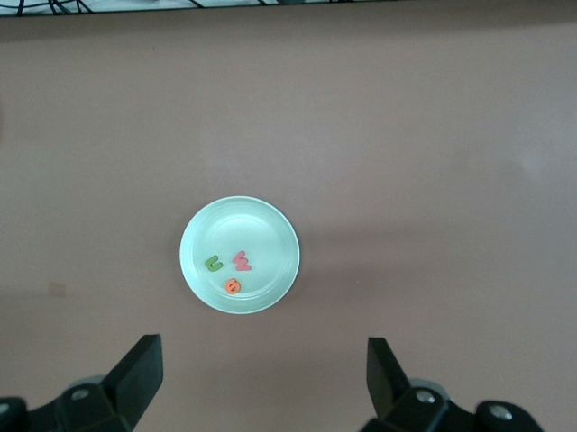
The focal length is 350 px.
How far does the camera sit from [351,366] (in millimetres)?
617

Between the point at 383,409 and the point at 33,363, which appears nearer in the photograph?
the point at 383,409

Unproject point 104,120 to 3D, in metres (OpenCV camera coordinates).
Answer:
(-0.314, -0.164, 0.583)

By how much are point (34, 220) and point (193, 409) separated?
17.00 inches

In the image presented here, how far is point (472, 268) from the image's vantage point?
60.7 centimetres

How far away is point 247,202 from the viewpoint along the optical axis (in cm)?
58.0

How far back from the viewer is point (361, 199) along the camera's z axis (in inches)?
23.50

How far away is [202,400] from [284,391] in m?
0.148

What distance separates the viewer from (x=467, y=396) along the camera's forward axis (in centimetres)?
62.2

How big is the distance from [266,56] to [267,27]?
4.7 centimetres

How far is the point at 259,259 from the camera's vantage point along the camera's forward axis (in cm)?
59.9

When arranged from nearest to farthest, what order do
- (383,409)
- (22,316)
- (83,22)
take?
1. (383,409)
2. (83,22)
3. (22,316)

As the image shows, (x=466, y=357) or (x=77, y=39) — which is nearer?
(x=77, y=39)

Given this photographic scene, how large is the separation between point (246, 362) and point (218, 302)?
123 millimetres

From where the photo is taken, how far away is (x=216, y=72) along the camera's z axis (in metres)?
0.578

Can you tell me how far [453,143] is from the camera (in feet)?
1.937

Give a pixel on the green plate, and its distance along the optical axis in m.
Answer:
[194, 243], 0.587 m

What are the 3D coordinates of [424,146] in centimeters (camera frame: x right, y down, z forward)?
(22.6, -12.1, 59.0)
